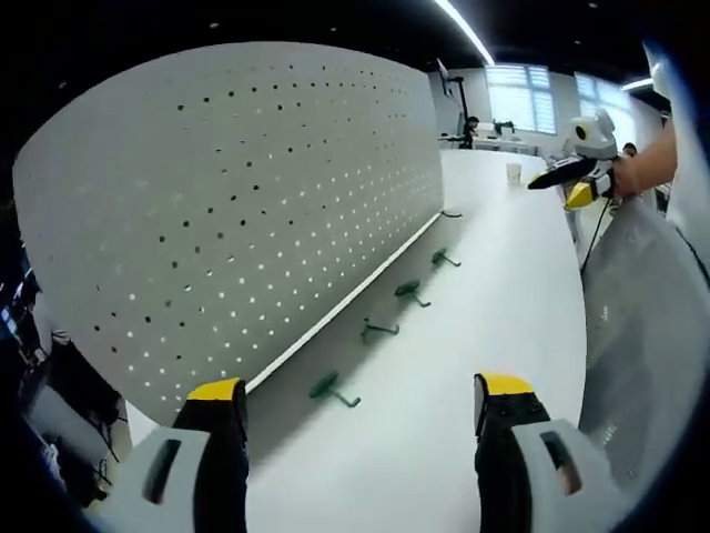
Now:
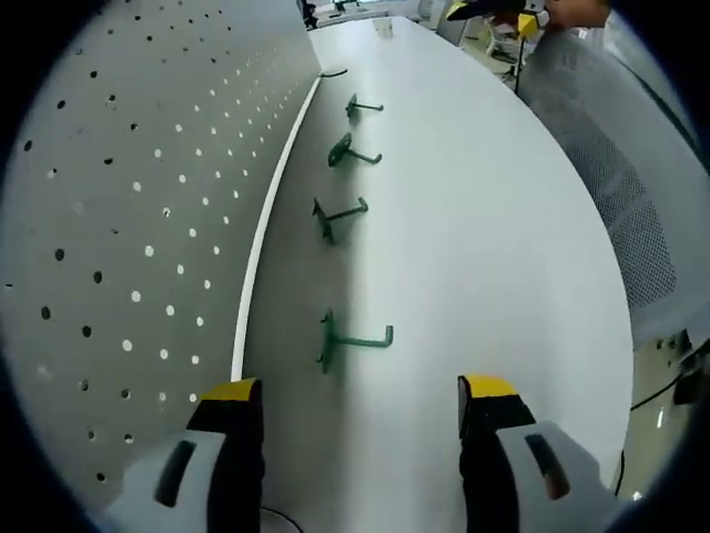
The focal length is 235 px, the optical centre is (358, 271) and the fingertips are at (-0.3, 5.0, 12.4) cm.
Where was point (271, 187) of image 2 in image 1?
[350, 294]
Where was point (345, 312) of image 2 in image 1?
[344, 380]
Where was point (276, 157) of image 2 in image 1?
[367, 271]
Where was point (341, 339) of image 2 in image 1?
[331, 390]
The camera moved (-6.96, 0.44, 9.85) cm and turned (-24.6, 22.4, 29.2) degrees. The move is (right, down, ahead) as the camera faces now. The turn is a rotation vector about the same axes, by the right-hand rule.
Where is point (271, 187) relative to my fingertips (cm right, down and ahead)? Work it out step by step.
Same point in image 1: (350, 294)
Lens distortion: too large to triangulate
Depth: about 22.2 cm
Right of the camera: about -9.1 cm
Down from the camera: about -8.7 cm
Offset = (right, down, depth) - fingertips = (-9.1, -8.7, 22.2) - (-0.3, 5.0, 12.4) = (-8.8, -13.7, 9.8) cm
Between the fingers? no
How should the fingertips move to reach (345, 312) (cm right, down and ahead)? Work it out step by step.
Same point in image 1: (344, 380)
Lens distortion: too large to triangulate
Depth: about 16.3 cm
Right of the camera = (x - centre x) * depth / focal length = (345 - 358) * 16.3 / 235 = -0.9 cm
Down from the camera = (y - centre y) * depth / focal length = (312 - 271) * 16.3 / 235 = 2.8 cm
Offset = (right, down, depth) - fingertips = (-0.9, 2.8, 16.3) - (-0.3, 5.0, 12.4) = (-0.6, -2.2, 3.9) cm
Between the fingers? no
